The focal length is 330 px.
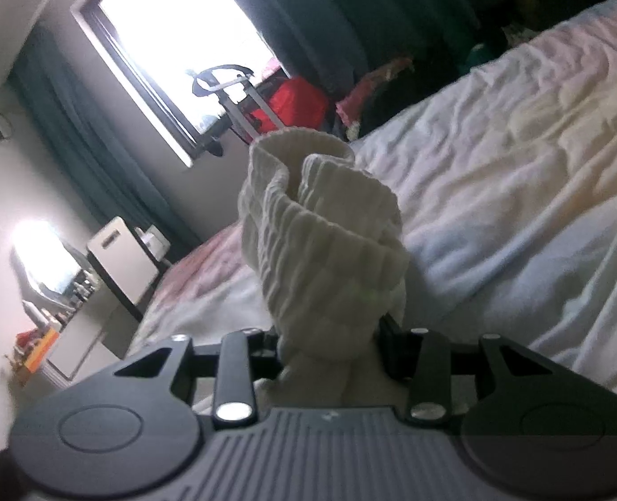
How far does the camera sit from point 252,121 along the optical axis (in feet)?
3.749

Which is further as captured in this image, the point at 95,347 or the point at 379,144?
the point at 95,347

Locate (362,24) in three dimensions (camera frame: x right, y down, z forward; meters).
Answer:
(0.212, -0.962, 1.161)

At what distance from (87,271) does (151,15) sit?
154.1 cm

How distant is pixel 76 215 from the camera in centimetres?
185.1

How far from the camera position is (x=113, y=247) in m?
1.375

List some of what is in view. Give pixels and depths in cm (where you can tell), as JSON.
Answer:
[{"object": "white chair", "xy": [117, 256], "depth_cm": 138.3}, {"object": "bright window", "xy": [184, 51]}]

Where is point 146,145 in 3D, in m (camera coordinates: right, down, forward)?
(-0.997, -0.627, 1.781)

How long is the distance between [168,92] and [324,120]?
41.08 inches

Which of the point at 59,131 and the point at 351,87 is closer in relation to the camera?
the point at 351,87

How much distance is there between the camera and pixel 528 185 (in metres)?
0.197

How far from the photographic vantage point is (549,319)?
129 mm

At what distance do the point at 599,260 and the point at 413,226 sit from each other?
16.3 centimetres

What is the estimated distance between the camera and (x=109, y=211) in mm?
1900

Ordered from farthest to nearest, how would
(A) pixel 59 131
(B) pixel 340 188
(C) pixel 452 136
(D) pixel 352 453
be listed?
1. (A) pixel 59 131
2. (C) pixel 452 136
3. (B) pixel 340 188
4. (D) pixel 352 453

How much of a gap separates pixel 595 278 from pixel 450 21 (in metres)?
1.432

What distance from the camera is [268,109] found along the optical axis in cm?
119.9

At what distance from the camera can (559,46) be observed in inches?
11.75
